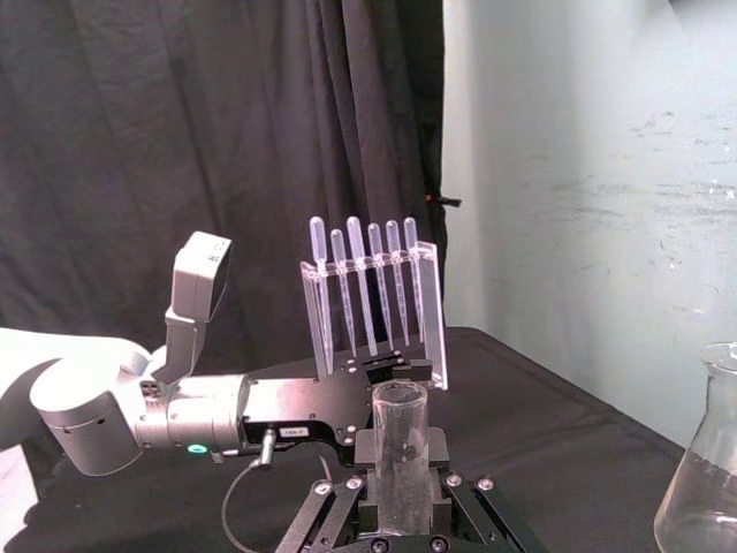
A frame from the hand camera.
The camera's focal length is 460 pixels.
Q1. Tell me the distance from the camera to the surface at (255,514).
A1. Its depth is about 41.9 cm.

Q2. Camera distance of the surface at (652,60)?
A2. It's about 69.5 cm away.

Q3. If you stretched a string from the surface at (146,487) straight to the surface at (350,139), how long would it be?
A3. Close to 76.7 cm.

